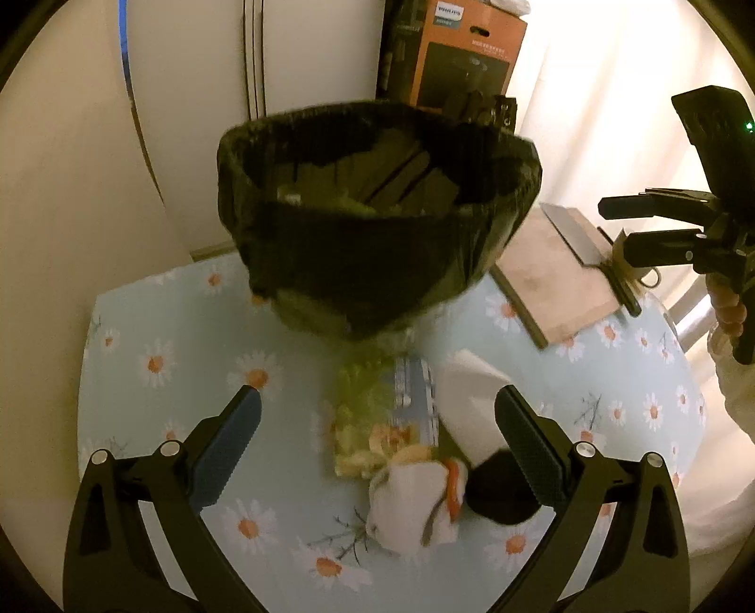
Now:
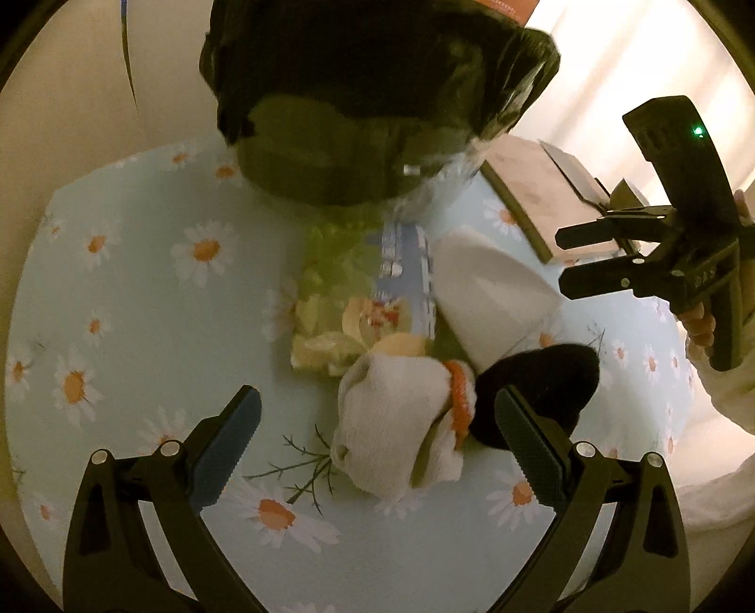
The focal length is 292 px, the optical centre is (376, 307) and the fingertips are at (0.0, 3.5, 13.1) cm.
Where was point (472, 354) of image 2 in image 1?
[466, 454]
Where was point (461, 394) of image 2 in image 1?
[453, 489]
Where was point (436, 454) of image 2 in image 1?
[437, 526]
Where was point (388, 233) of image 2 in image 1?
[399, 370]
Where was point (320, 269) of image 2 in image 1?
[350, 405]
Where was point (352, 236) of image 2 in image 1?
[372, 376]
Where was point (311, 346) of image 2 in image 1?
[348, 461]
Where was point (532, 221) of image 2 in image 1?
[530, 311]
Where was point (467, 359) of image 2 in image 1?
[463, 457]
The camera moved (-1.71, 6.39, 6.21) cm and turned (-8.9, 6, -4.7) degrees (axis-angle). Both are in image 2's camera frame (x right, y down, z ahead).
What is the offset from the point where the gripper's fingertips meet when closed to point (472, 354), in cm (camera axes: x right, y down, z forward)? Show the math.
Same point in image 1: (466, 454)
Lens distortion: too large to triangulate
Depth by eye: about 17.3 cm
Right of the camera: about 5.9 cm
Down from the camera: about 2.9 cm
Offset = (right, down, depth) - fingertips = (5.9, 2.9, 17.3) - (0.0, 3.5, 13.1) = (5.9, -0.6, 4.2) cm
Would closing now pinch that exact spot? no
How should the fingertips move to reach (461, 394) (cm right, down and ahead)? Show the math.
Same point in image 1: (453, 489)
Lens distortion: too large to triangulate
Depth by eye: about 14.3 cm
Right of the camera: about 4.4 cm
Down from the camera: about 4.6 cm
Offset = (right, down, depth) - fingertips = (4.4, 4.6, 14.3) - (0.0, 3.5, 13.1) = (4.4, 1.1, 1.2) cm
Would closing now pinch that exact spot? maybe
